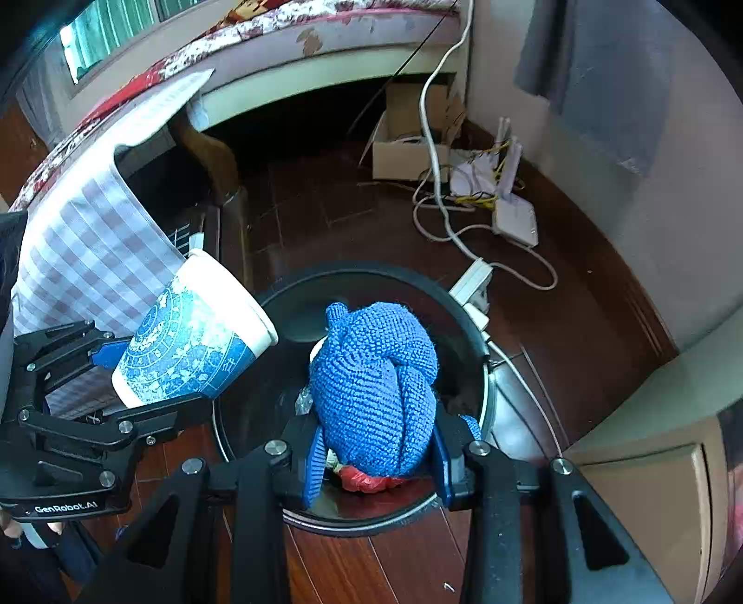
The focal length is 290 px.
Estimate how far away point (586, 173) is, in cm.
45.0
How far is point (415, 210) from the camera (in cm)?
63.6
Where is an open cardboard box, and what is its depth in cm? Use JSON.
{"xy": [404, 154], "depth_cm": 62.0}
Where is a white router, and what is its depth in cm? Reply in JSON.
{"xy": [516, 219], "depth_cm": 56.0}
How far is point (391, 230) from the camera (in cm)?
61.3
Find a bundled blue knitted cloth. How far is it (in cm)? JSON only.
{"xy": [376, 386], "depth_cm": 8.3}
